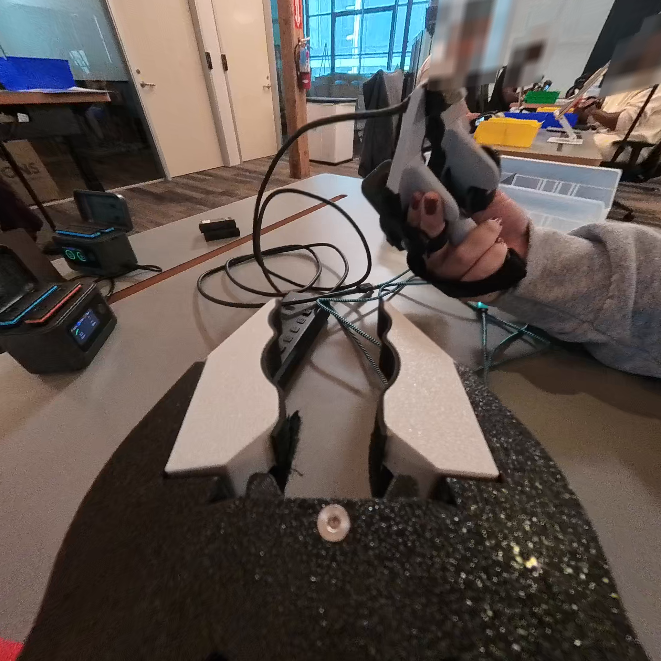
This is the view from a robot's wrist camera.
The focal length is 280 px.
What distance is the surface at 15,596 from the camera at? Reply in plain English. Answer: The surface at 15,596 is at a depth of 13.7 cm.
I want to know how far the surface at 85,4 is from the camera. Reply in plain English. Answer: The camera sees the surface at 85,4 at a depth of 246.2 cm.
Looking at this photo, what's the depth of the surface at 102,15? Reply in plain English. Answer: The distance between the lens and the surface at 102,15 is 256.9 cm.
